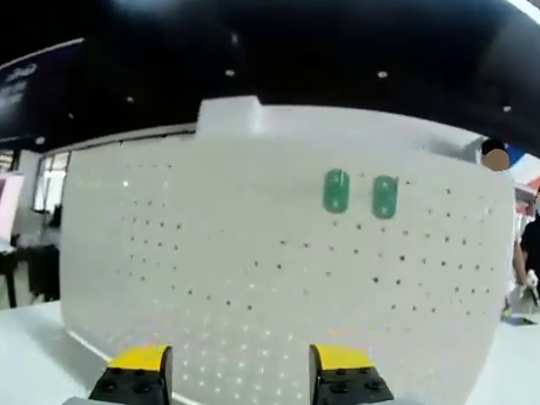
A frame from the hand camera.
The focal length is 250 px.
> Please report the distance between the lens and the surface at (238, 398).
That's 24.0 cm.
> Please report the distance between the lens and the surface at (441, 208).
That's 22.1 cm.
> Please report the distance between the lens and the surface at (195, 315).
That's 26.6 cm.
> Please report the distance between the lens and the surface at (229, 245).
That's 26.8 cm.
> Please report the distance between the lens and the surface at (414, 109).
That's 241.4 cm.
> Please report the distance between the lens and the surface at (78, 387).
That's 19.6 cm.
